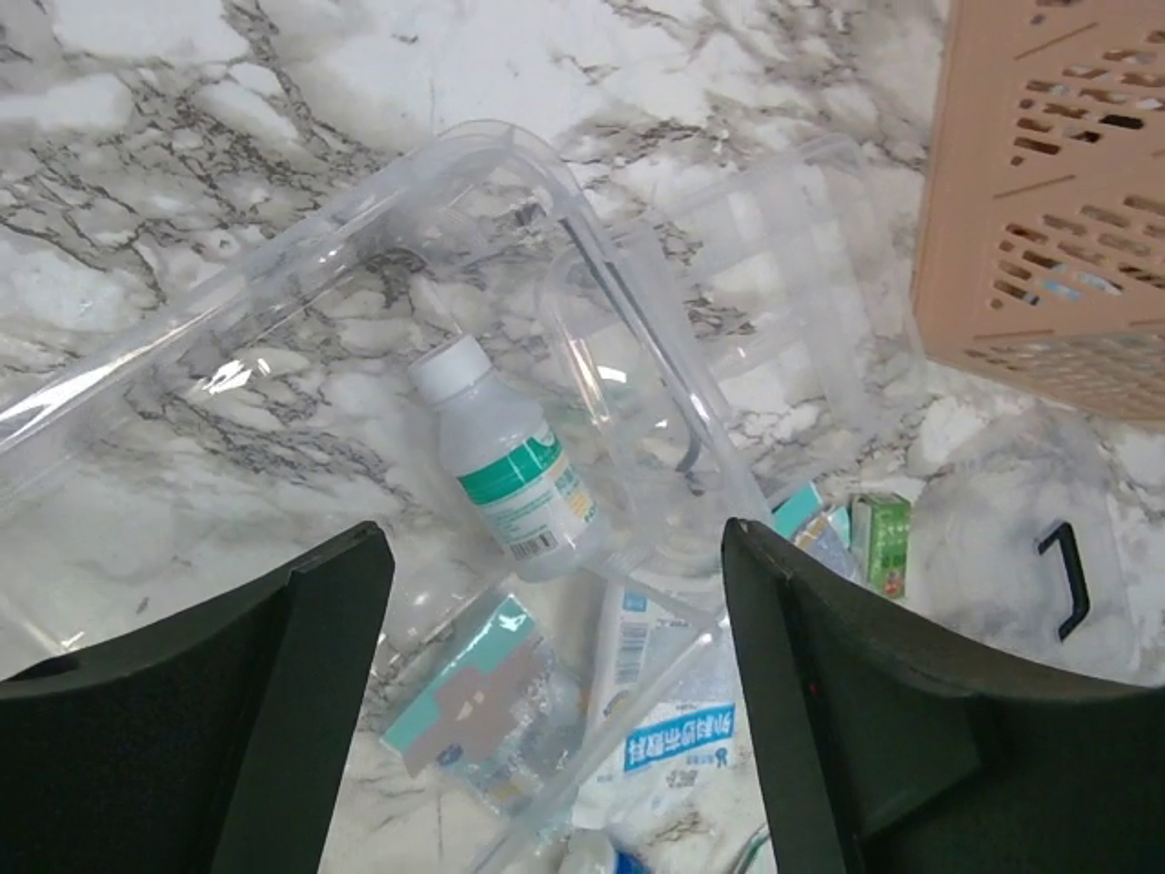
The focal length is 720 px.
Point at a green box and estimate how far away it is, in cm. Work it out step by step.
Position in the image: (880, 514)
Edges: (852, 546), (907, 546)
Size in pixels = 907 − 852 = 55 px
Real size ≈ 3.2 cm
Depth = focal length × real size ÷ size in pixels = 720 × 3.2 ÷ 55 = 41.9 cm
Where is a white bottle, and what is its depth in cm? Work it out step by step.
Position in the image: (499, 447)
Edges: (441, 348), (568, 572)
Size in pixels = √((568 − 441)² + (572 − 348)²) = 257 px
Real size ≈ 10.0 cm
Depth = focal length × real size ÷ size in pixels = 720 × 10.0 ÷ 257 = 28.0 cm
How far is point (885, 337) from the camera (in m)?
0.424
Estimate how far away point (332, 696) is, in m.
0.115
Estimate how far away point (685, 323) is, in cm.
35.8
